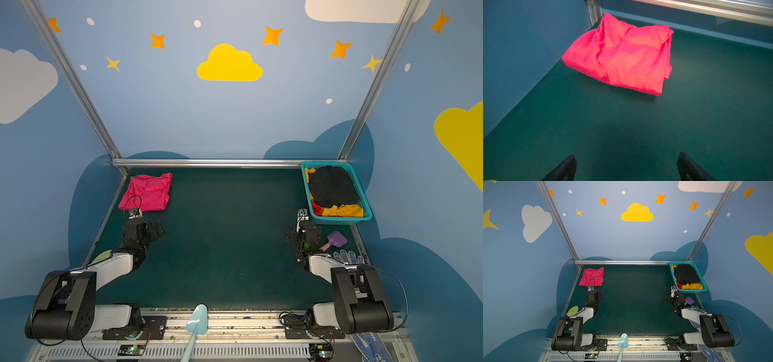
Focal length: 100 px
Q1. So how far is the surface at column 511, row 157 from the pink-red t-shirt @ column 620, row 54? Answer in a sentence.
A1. distance from the surface at column 511, row 157 to the pink-red t-shirt @ column 620, row 54 is roughly 23.1 centimetres

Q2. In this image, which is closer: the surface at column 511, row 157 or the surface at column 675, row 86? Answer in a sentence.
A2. Weighing the surface at column 511, row 157 against the surface at column 675, row 86 for camera distance, the nearer is the surface at column 511, row 157.

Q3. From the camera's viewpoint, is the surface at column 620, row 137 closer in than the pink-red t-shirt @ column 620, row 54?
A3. yes

